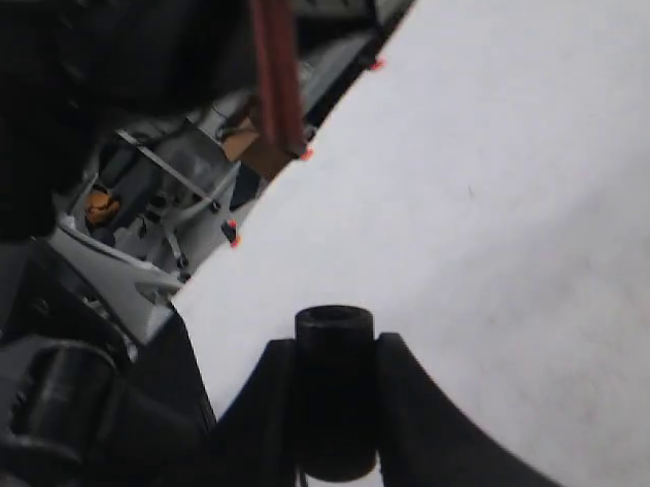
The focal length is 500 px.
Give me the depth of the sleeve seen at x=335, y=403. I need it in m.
Around 0.103 m
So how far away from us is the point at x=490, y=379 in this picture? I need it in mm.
Around 322 mm
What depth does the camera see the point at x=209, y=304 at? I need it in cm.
Around 62.1 cm
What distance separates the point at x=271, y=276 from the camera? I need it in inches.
Around 22.1 in
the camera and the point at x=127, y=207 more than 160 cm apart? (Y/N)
Y
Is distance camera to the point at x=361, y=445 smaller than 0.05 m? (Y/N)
N
